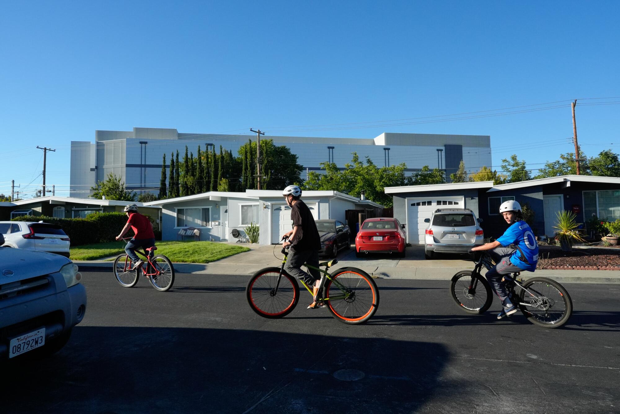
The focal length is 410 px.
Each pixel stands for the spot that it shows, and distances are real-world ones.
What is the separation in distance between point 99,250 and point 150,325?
14.6 meters

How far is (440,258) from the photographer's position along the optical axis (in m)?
14.3

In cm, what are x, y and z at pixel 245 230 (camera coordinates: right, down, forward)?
(-369, 133, 2317)

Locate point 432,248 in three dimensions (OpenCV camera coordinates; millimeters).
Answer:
(3987, 1354, 13242)

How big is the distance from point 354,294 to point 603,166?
137ft

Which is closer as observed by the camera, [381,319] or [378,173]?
[381,319]

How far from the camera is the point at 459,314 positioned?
614 centimetres

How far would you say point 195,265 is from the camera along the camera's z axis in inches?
532

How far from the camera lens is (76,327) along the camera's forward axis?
5.49 meters

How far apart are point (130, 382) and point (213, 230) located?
23407 mm

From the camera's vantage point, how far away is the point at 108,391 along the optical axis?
11.3ft

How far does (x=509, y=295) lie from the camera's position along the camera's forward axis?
5.43 meters

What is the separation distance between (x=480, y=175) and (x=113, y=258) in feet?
161

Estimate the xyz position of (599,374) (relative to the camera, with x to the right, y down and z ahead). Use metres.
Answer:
(2.69, 1.56, 3.78)

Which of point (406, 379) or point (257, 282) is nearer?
point (406, 379)

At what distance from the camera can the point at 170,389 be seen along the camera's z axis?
3490mm

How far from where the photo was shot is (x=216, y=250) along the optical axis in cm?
1725

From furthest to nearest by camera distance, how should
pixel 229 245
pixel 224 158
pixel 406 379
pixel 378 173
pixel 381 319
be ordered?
1. pixel 224 158
2. pixel 378 173
3. pixel 229 245
4. pixel 381 319
5. pixel 406 379

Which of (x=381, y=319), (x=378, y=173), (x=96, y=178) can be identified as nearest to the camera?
(x=381, y=319)

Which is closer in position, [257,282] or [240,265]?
[257,282]

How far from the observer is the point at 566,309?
5.20 m

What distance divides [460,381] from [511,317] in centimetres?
277

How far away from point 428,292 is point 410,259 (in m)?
6.21
